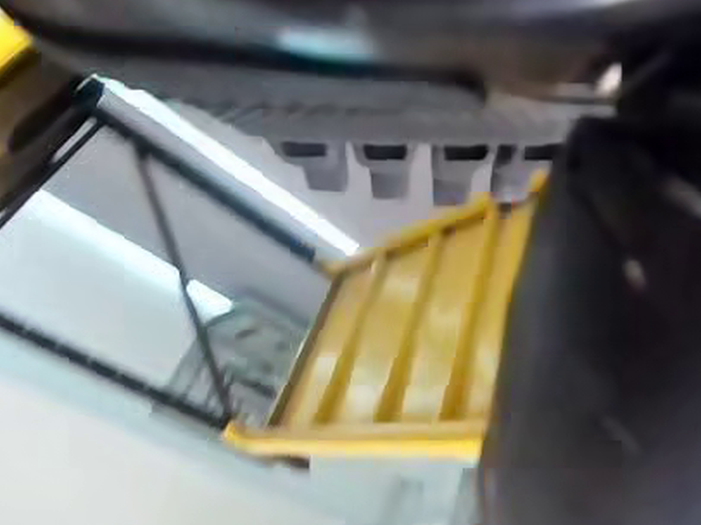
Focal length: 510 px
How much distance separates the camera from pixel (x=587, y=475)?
Its depth is about 0.05 m.
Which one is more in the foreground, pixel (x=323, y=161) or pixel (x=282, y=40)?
Pixel (x=282, y=40) is the nearer one.
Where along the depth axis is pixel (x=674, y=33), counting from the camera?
Roughly 0.05 m from the viewpoint.
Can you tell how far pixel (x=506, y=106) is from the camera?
Maybe 0.06 m.
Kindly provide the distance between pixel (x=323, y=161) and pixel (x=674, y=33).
~0.07 m
